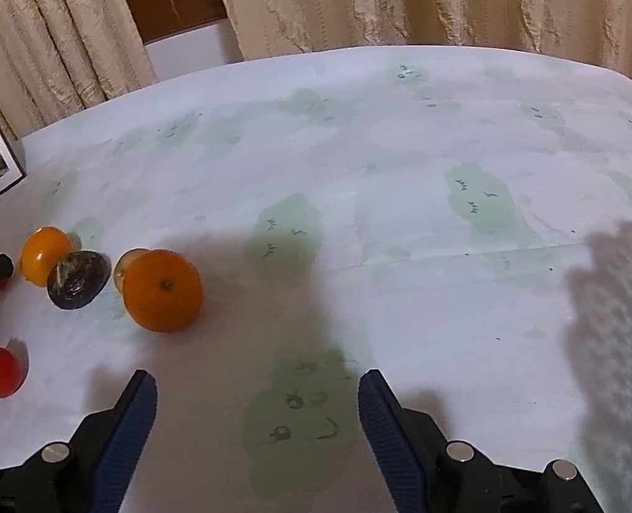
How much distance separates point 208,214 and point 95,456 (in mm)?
191

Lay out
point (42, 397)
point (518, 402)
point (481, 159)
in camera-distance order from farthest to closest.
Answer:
point (481, 159) → point (42, 397) → point (518, 402)

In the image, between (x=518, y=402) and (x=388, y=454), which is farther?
(x=518, y=402)

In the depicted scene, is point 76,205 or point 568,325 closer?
point 568,325

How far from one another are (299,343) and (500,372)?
0.292ft

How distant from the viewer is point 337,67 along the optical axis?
0.372 meters

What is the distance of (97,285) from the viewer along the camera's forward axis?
0.656 ft

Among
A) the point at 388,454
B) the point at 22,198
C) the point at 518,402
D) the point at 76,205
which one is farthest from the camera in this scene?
the point at 22,198

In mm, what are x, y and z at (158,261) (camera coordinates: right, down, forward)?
(-72, 2, 165)

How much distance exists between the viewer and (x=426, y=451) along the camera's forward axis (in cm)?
7.6

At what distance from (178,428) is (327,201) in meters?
0.154

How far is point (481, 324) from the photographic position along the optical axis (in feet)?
0.522

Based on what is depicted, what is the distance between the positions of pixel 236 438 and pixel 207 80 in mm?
372

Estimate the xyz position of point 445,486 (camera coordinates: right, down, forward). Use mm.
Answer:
(30, 48, 68)

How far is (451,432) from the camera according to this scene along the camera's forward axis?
12.7 centimetres

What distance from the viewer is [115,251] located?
22.9cm

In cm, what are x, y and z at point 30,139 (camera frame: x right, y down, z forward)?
(-37.9, -17.0, 39.4)

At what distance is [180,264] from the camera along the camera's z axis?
0.554 ft

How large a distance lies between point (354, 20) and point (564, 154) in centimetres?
38.6

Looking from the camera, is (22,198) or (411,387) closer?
(411,387)

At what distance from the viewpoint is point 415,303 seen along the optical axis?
173 mm

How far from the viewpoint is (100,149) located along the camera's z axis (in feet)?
1.187
